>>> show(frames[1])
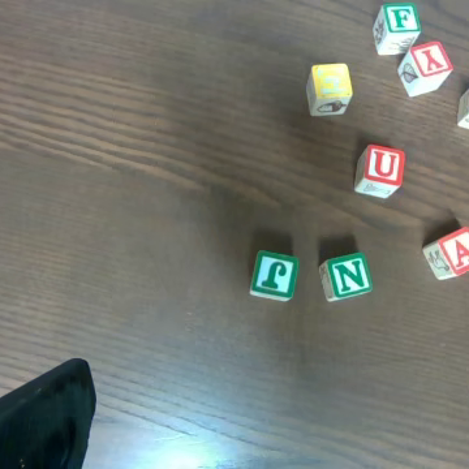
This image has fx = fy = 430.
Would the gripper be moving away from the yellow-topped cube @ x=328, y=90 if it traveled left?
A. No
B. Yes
B
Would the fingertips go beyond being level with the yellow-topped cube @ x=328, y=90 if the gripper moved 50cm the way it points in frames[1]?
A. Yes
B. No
A
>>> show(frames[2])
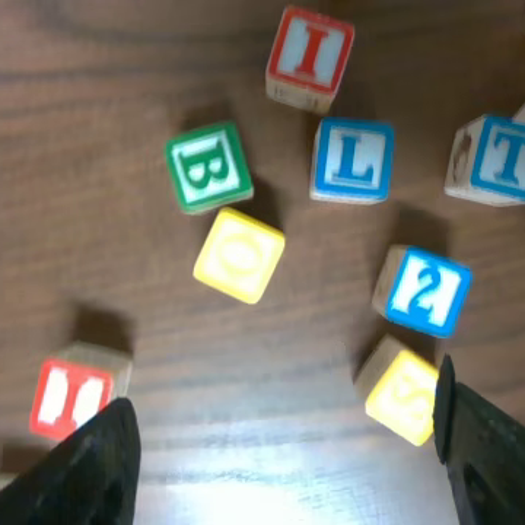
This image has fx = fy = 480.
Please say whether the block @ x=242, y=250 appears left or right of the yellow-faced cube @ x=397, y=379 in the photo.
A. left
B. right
A
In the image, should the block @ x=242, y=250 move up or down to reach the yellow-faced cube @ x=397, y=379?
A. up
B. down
B
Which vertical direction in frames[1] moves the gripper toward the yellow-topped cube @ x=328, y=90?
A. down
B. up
B
